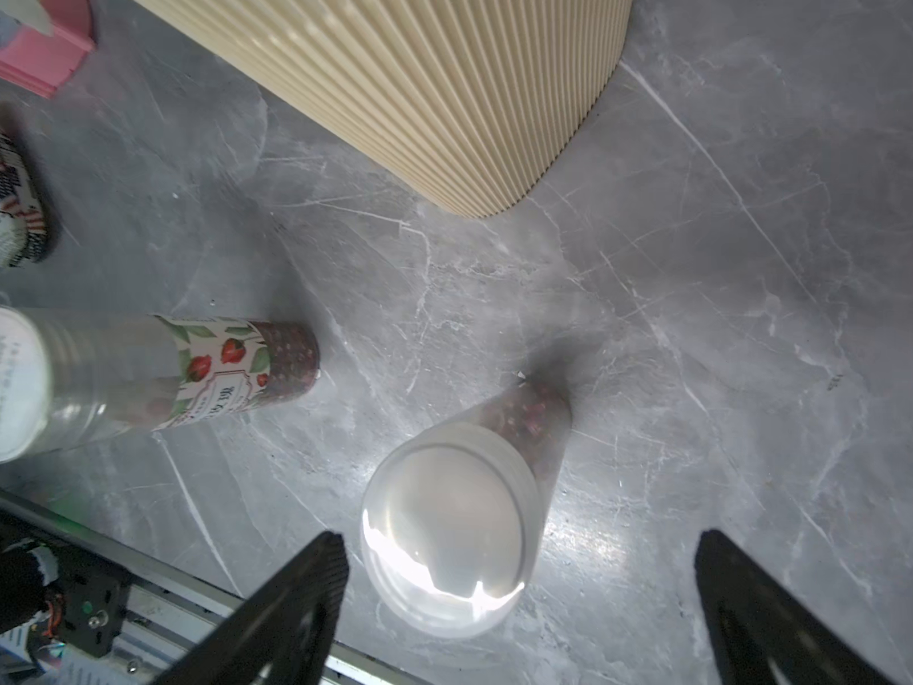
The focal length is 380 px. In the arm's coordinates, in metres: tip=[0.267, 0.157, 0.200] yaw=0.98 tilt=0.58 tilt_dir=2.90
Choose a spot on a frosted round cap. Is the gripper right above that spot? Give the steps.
Frosted round cap: pixel (452, 503)
Going straight down, the gripper lands at: (529, 515)
Offset right in the image ~ -0.022 m
Offset up in the image ~ 0.004 m
Image right, in the arm's axes = (cos(yaw), sin(yaw)) = (cos(0.98), sin(0.98)) = (0.557, 0.830)
Image up, in the arm's axes = (-sin(yaw), cos(yaw)) = (-0.830, 0.557)
Move = offset right * image right + offset up * image up = -0.022 * (0.557, 0.830) + 0.004 * (-0.830, 0.557) = (-0.016, -0.016) m
Target = tip + move = (0.267, 0.157) + (-0.016, -0.016) = (0.251, 0.141) m
Length of the move = sqrt((-0.016)**2 + (-0.016)**2) = 0.023 m
Lined up (within 0.02 m)? 0.023 >= 0.02, so no
